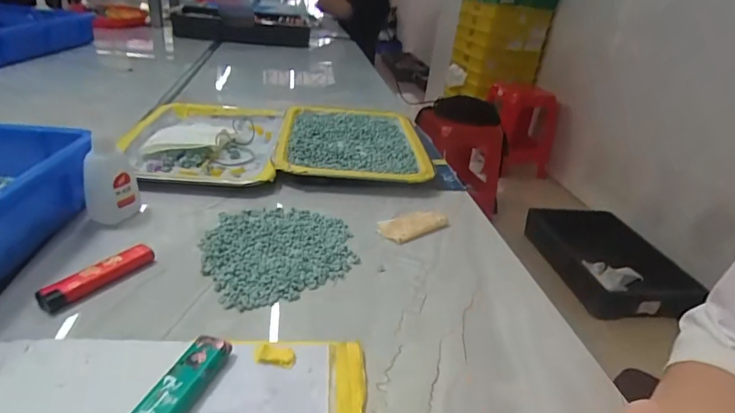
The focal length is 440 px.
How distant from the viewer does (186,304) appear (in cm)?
31.6

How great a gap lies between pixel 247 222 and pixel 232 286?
0.10 m

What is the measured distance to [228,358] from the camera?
267mm

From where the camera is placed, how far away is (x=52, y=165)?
36.3cm

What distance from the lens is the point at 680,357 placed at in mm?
292

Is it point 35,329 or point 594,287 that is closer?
point 35,329

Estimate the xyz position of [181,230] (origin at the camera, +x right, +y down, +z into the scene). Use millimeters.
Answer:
(-167, 22, 399)

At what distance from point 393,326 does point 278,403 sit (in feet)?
0.33

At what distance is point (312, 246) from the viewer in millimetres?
391

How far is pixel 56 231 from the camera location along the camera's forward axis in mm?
373

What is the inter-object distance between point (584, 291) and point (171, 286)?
1828mm

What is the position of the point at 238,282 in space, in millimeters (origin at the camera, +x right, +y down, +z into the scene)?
(-97, 58, 336)

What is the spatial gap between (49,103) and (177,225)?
19.00 inches

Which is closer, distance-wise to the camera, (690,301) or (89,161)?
(89,161)

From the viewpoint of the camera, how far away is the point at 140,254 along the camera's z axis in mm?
346

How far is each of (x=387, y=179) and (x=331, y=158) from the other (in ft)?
0.31

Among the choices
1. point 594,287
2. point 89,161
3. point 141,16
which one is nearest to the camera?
point 89,161

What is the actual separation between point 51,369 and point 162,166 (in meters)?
0.30

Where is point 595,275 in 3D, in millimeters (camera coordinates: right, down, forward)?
(965, 293, 1886)

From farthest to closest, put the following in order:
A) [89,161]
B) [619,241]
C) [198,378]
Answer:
[619,241] > [89,161] > [198,378]

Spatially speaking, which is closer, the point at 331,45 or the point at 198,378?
the point at 198,378

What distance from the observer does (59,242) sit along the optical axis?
36.8 cm

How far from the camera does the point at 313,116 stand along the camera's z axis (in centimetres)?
69.7
